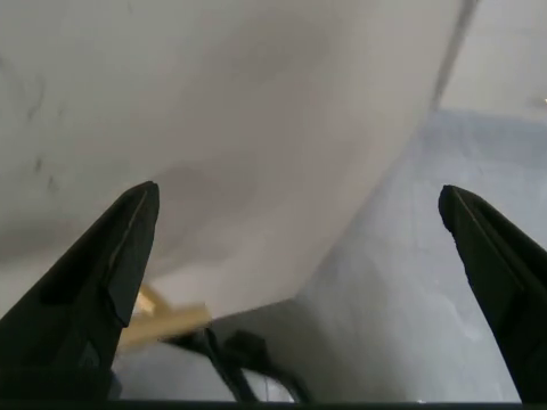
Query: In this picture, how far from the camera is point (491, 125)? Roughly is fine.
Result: ~71 centimetres
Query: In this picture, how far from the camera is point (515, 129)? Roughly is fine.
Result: ~70 centimetres
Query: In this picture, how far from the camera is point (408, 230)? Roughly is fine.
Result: ~72 centimetres
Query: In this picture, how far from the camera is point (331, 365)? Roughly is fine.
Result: ~71 centimetres
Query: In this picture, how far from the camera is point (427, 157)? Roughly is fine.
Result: ~73 centimetres
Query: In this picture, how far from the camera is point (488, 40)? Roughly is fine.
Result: ~42 centimetres
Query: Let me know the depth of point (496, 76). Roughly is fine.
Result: ~48 centimetres
